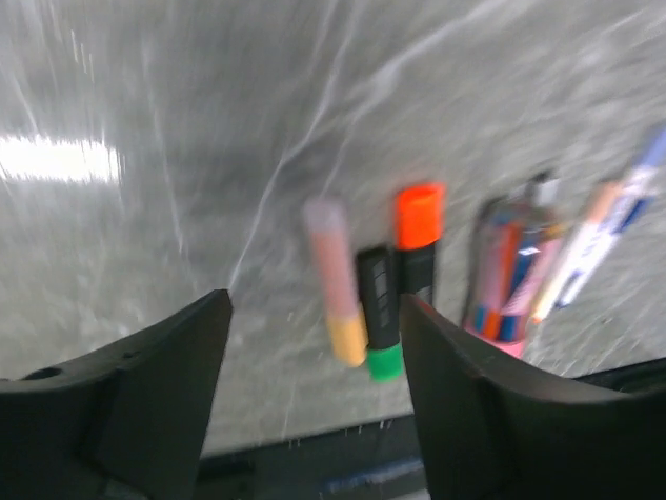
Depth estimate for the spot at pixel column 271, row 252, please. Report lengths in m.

0.233 m

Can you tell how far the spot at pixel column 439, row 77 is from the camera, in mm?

218 mm

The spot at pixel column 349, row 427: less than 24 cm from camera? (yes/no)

No

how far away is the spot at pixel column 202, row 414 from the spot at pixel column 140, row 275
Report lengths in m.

0.118 m

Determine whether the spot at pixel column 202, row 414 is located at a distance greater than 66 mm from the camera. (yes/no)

Yes

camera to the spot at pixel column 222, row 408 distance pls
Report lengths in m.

0.277 m

